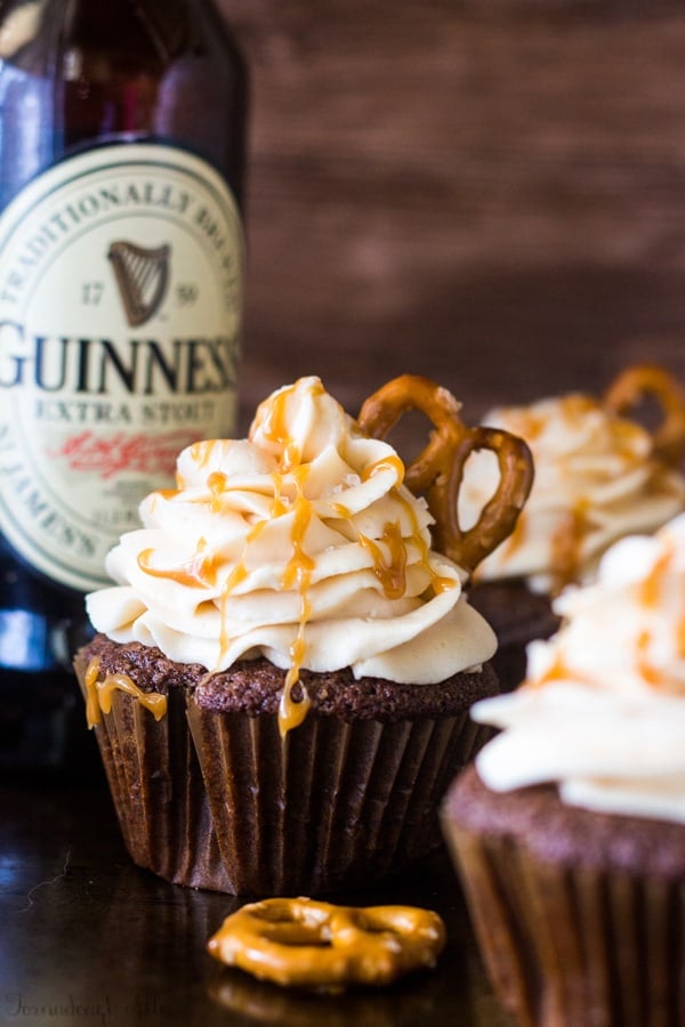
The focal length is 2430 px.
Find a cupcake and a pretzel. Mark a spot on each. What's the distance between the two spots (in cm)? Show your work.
Cupcake: at (285, 661), depth: about 42.3 cm
Pretzel: at (328, 941), depth: about 39.9 cm
Gap in the image plane: about 4.5 cm
Depth gap = 42.3 - 39.9 = 2.4 cm
Straight-line distance = sqrt(gap in the image plane^2 + depth gap^2) = sqrt(4.5^2 + 2.4^2) = 5.1 cm
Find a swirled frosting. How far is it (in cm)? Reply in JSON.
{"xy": [292, 556], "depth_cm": 42.5}
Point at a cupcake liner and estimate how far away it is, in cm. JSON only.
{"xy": [276, 793], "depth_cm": 42.9}
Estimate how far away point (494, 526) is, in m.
0.451
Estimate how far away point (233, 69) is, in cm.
51.9
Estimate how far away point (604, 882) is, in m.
0.355
